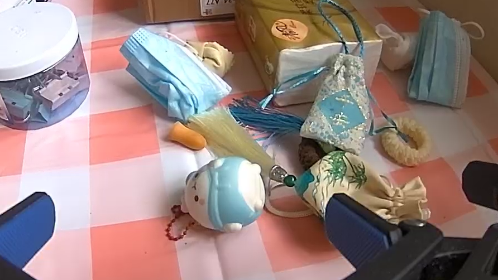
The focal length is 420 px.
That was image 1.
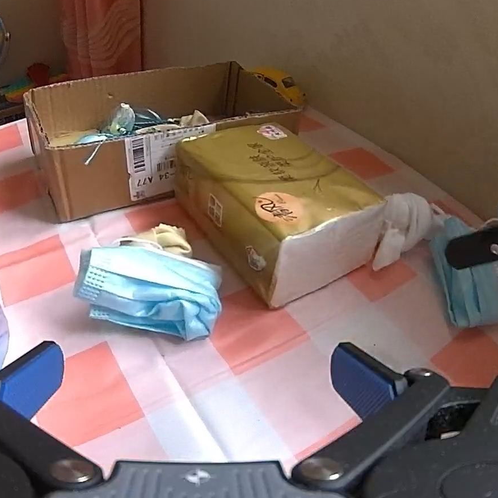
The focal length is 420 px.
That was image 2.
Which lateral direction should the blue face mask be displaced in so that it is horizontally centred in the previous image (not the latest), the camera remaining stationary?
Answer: Right.
